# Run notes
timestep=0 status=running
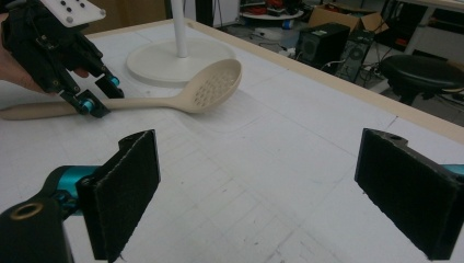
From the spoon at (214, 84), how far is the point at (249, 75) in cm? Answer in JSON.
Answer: {"estimate_cm": 11.0}
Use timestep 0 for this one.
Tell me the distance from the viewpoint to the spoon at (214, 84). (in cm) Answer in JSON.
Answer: {"estimate_cm": 35.3}
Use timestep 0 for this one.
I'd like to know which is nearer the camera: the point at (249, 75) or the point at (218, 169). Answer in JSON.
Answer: {"estimate": "point at (218, 169)"}
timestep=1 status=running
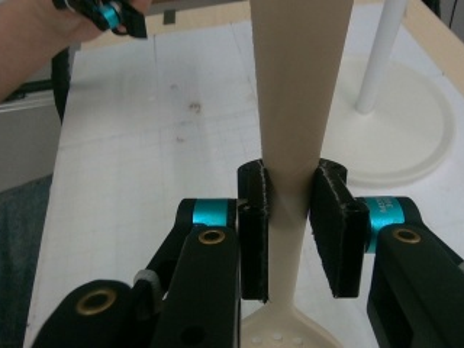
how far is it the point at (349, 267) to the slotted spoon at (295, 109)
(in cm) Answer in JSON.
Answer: {"estimate_cm": 4.1}
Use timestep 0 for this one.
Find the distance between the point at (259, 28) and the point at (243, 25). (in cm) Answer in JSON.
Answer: {"estimate_cm": 20.1}
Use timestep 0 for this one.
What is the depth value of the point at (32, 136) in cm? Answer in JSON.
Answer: {"estimate_cm": 29.2}
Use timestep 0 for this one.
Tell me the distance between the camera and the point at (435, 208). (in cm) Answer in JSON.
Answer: {"estimate_cm": 6.5}
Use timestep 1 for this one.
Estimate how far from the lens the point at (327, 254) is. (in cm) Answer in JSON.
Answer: {"estimate_cm": 8.8}
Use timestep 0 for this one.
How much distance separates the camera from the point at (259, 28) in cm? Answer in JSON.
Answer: {"estimate_cm": 275.0}
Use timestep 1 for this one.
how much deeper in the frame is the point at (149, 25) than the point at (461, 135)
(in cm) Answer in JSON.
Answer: {"estimate_cm": 21.1}
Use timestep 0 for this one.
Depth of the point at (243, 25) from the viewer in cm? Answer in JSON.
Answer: {"estimate_cm": 280.4}
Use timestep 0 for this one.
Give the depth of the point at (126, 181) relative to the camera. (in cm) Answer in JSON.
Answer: {"estimate_cm": 7.4}
